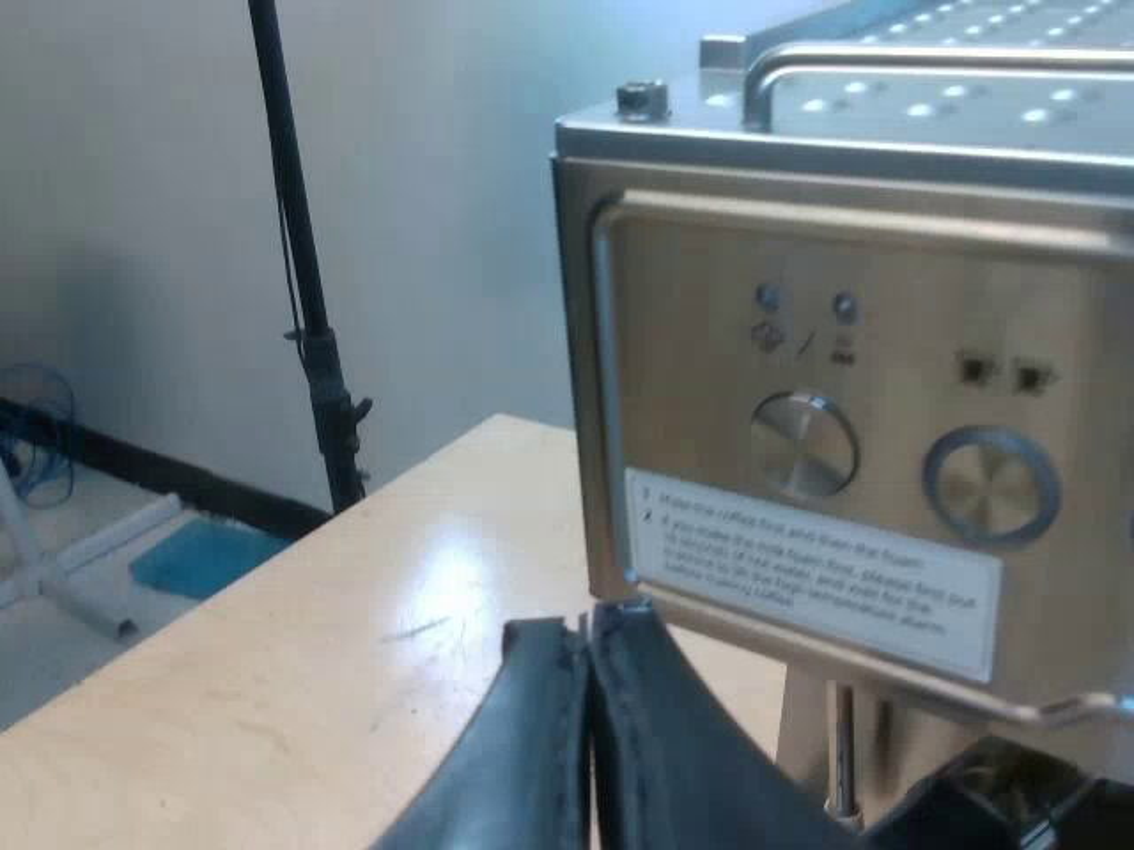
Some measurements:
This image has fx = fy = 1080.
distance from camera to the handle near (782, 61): 6.4in.
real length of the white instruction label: 2.7in.
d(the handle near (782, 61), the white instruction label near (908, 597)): 3.5in.
